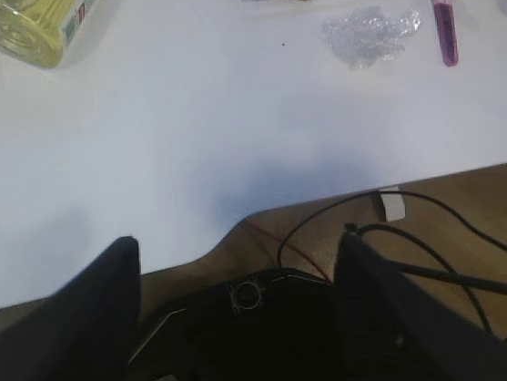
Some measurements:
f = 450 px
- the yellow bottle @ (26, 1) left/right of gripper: Left
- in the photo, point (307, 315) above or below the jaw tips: Below
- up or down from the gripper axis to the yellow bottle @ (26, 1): Up
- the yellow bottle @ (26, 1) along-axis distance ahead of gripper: 18.5 cm
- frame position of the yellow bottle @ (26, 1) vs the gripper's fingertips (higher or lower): Higher
